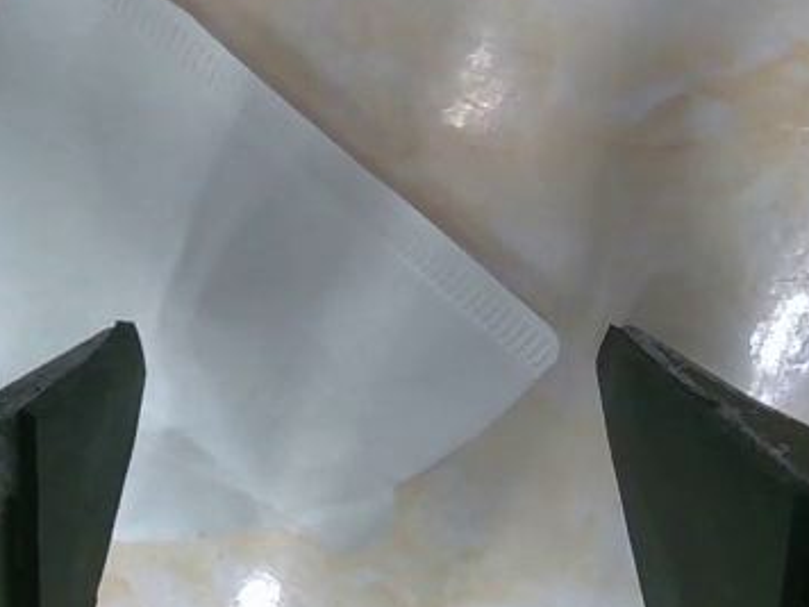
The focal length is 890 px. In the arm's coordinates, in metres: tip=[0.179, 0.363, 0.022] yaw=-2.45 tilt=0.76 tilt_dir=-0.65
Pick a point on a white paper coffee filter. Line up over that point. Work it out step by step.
White paper coffee filter: at (107, 171)
Going straight down, the gripper lands at: (383, 331)
Offset right in the picture ≈ -0.052 m
Offset up in the picture ≈ 0.027 m
Picture right, in the arm's axes = (cos(yaw), sin(yaw)) = (cos(-2.45), sin(-2.45)) = (-0.770, -0.638)
Picture up, in the arm's axes = (-sin(yaw), cos(yaw)) = (0.638, -0.770)
Move = offset right × picture right + offset up × picture up = -0.052 × (-0.770, -0.638) + 0.027 × (0.638, -0.770) = (0.057, 0.012) m
New position = tip + move = (0.179, 0.363) + (0.057, 0.012) = (0.236, 0.375) m
Distance to move = √(0.057² + 0.012²) = 0.058 m
Lined up before moving (within 0.02 m)? 0.058 ≥ 0.02, so no
